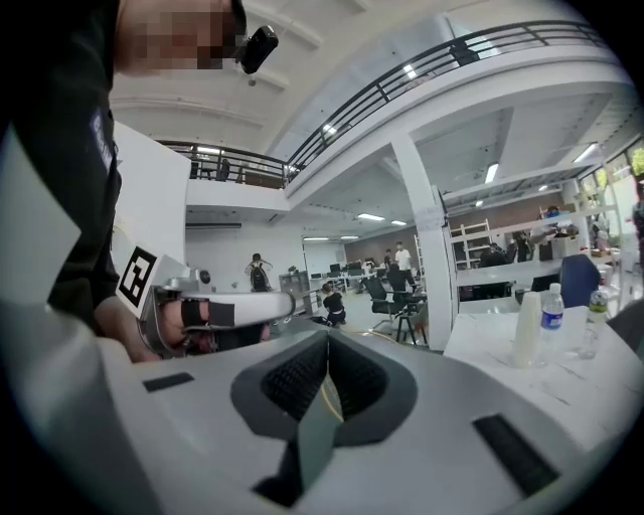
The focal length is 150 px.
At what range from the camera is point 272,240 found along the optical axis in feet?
12.91

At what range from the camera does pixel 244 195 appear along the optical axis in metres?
2.42

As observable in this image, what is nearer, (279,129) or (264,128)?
(279,129)

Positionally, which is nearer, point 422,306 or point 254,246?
point 422,306

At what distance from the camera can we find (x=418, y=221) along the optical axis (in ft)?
4.33

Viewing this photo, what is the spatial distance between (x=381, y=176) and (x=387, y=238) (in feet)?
11.95

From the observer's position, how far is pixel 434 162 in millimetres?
2097

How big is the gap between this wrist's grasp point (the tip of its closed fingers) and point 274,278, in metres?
3.95

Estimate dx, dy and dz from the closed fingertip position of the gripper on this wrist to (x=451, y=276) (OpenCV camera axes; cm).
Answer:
(117.7, 14.6, 108.1)

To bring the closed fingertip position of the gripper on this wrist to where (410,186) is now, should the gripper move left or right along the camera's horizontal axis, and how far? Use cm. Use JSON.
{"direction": "right", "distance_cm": 84.7}

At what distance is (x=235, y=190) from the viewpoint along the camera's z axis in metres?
2.32

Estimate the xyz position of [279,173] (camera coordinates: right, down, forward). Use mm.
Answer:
(-1075, -1858, 3146)

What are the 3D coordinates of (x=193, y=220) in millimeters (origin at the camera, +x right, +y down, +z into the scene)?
(-2962, -763, 2723)

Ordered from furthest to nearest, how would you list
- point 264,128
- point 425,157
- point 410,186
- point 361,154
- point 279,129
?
point 264,128 > point 279,129 > point 425,157 > point 361,154 > point 410,186

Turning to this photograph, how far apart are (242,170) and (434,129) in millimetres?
3407

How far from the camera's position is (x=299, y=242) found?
4527 mm

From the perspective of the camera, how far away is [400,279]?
297.7 centimetres

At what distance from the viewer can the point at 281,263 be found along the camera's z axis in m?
4.01

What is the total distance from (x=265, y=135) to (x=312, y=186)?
11.566 feet

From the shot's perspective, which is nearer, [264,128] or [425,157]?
[425,157]

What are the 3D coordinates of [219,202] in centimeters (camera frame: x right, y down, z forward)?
(-175.7, -86.3, 214.0)

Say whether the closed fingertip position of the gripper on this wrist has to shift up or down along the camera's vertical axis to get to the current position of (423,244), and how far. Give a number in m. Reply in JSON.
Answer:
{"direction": "up", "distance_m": 0.149}

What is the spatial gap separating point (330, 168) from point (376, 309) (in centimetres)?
242.2

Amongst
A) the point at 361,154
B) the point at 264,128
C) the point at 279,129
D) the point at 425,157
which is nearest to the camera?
the point at 361,154

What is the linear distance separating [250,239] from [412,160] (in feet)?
11.82

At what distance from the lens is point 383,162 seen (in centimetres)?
187.8

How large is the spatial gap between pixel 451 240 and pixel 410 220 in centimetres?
519.2
